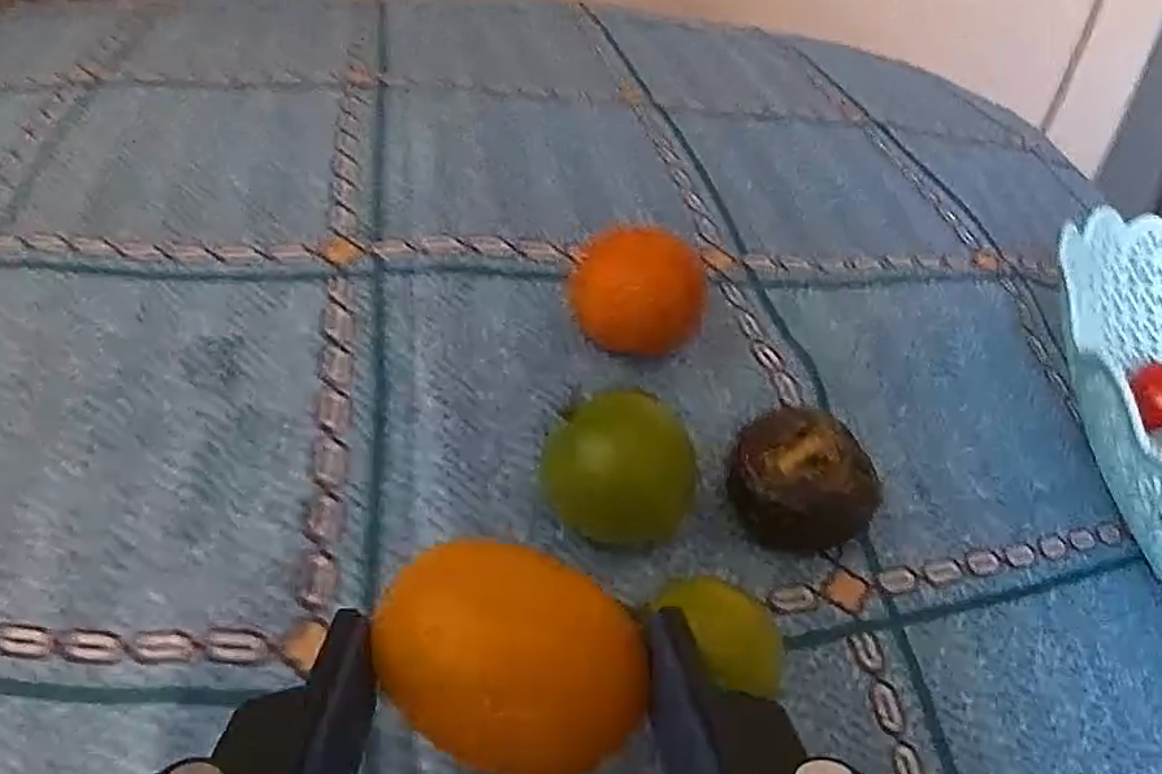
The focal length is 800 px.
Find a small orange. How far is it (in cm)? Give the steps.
Location: (638, 290)
Endpoints: (567, 292), (707, 292)
Size in pixels = 707 - 567 = 140 px
True size ~ 3.9 cm
Depth = focal length * true size / size in pixels = 800 * 3.9 / 140 = 22.3 cm
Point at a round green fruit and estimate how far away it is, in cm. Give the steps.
Location: (619, 468)
Endpoints: (606, 548), (632, 388)
Size in pixels = sqrt((632 - 606)**2 + (548 - 388)**2) = 162 px
True size ~ 3.6 cm
Depth = focal length * true size / size in pixels = 800 * 3.6 / 162 = 17.8 cm
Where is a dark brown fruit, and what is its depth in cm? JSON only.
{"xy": [805, 478], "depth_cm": 17.8}
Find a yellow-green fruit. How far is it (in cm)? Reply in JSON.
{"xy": [727, 627], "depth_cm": 14.7}
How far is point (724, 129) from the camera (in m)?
0.338
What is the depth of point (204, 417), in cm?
18.9
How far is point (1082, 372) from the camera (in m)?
0.187
